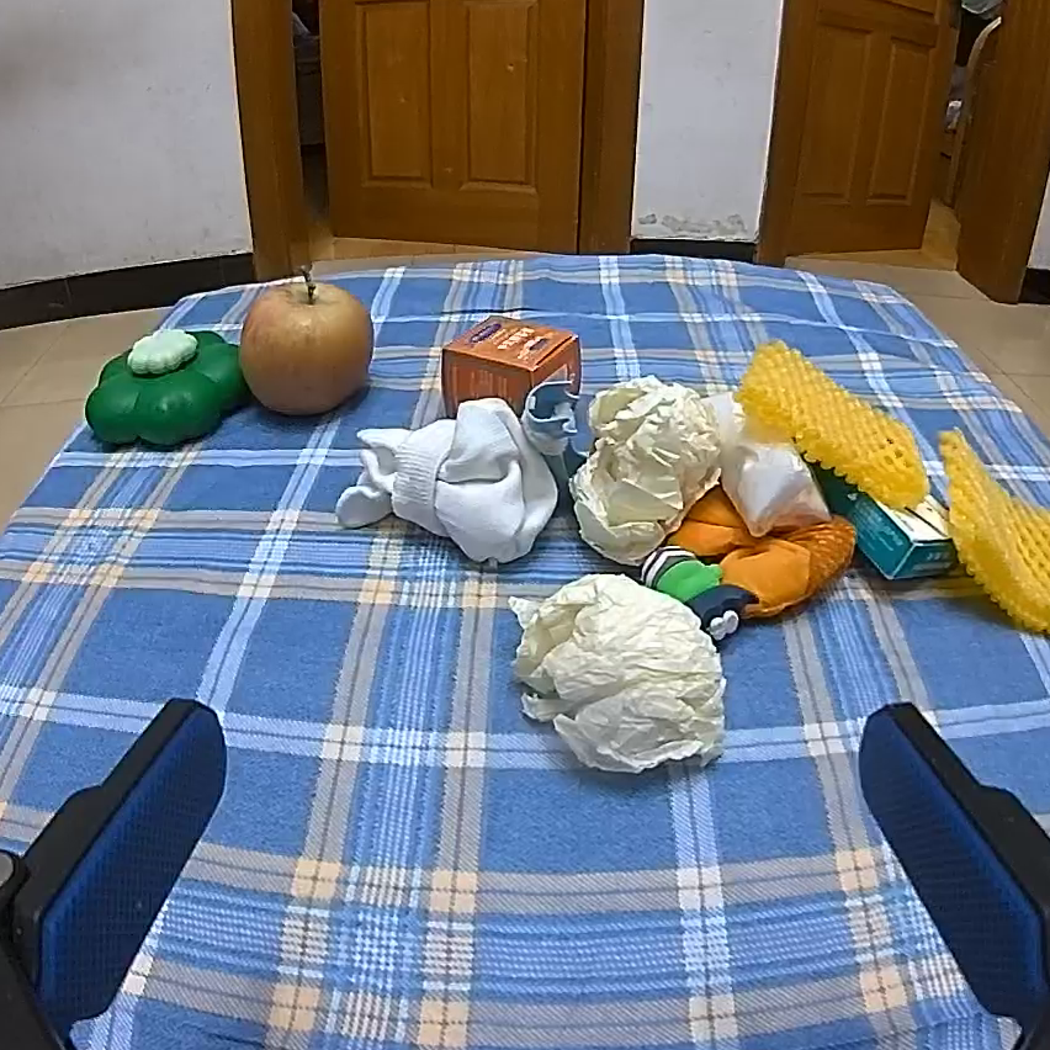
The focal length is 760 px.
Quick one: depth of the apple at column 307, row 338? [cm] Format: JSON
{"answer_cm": 33.9}

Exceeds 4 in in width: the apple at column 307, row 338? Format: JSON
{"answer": false}

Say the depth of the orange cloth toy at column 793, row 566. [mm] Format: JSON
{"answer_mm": 254}

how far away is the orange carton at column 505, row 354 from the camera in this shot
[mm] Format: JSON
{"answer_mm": 333}

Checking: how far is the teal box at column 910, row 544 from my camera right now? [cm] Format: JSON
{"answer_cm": 25.7}

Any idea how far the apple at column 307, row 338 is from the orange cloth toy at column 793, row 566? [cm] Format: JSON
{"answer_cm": 23.6}

